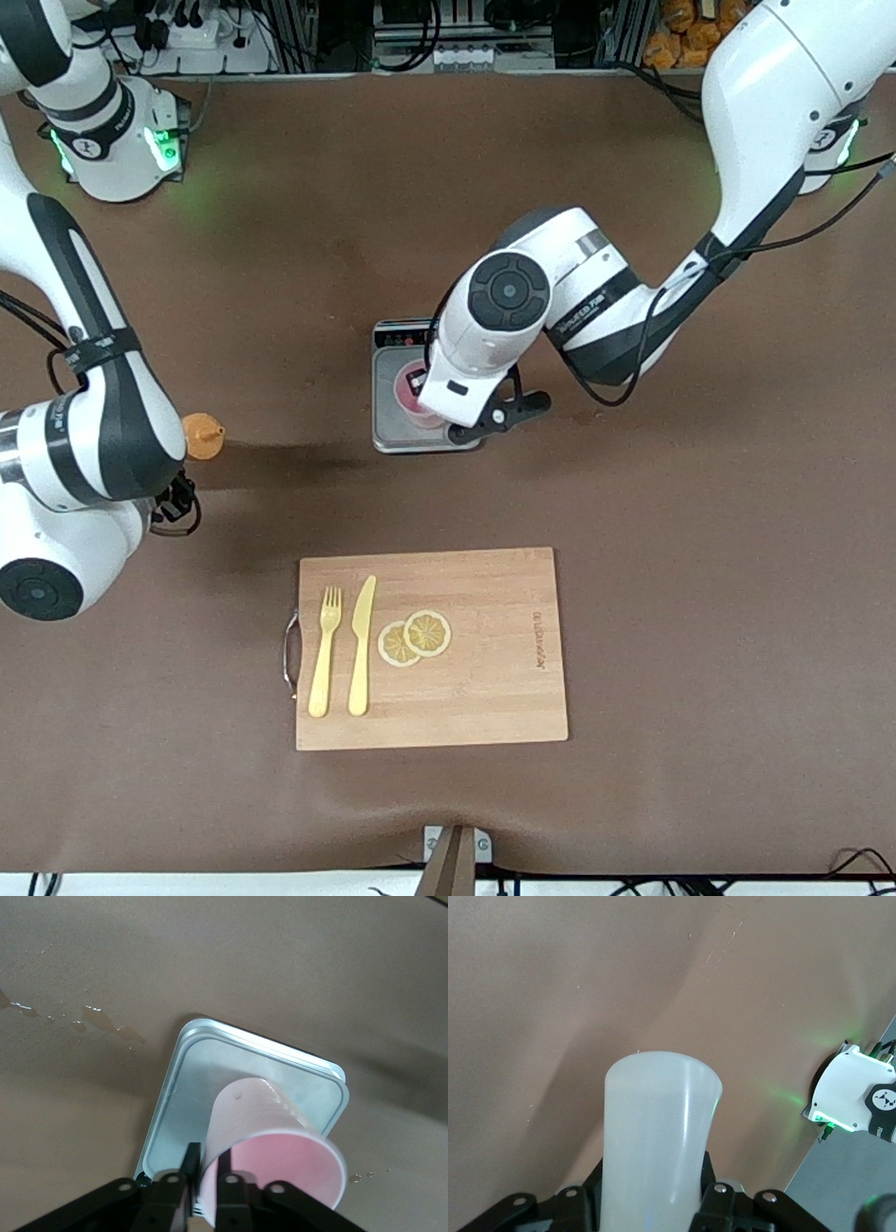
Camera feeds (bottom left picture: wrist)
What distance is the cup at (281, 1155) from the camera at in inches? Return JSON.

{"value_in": 7.5}

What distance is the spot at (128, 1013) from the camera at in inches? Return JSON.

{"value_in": 8.6}

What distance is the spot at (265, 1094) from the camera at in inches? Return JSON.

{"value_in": 7.3}

